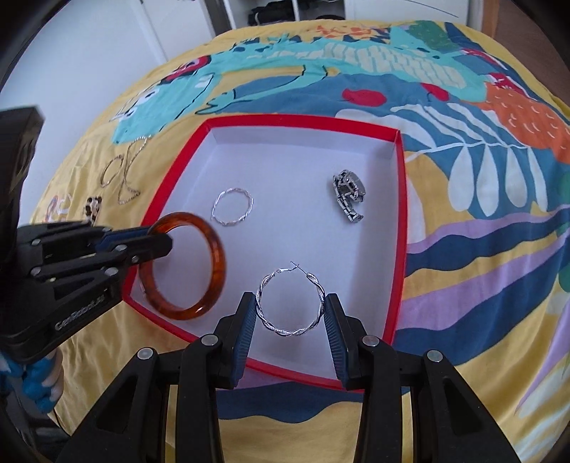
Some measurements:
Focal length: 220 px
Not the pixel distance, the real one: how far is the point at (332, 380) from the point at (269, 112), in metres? 0.291
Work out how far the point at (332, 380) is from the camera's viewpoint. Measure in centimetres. 11.0
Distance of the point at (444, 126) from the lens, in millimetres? 197
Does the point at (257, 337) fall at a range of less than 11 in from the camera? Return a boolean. True
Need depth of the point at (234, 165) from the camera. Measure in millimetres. 219
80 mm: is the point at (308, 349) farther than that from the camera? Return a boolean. True
